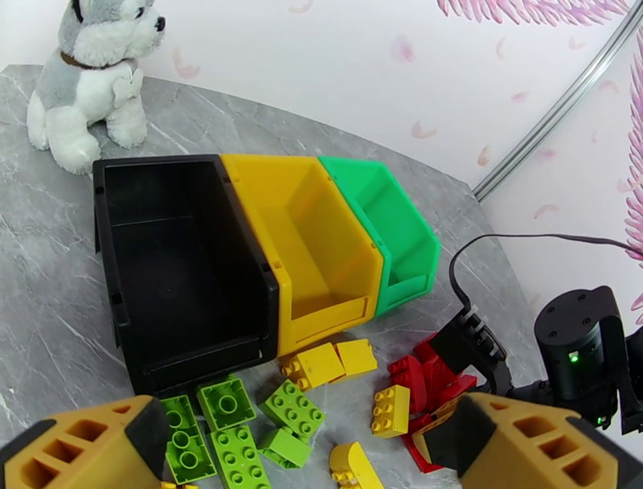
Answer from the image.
<question>Which object has the larger distance to the gripper's fingertips, the yellow lego near (394, 400) or the yellow brick near (311, 369)?</question>
<answer>yellow lego</answer>
<question>Which is farther from the tips of the gripper's fingers, the black bin near (193, 287) or the yellow bin near (325, 260)?</question>
<answer>yellow bin</answer>
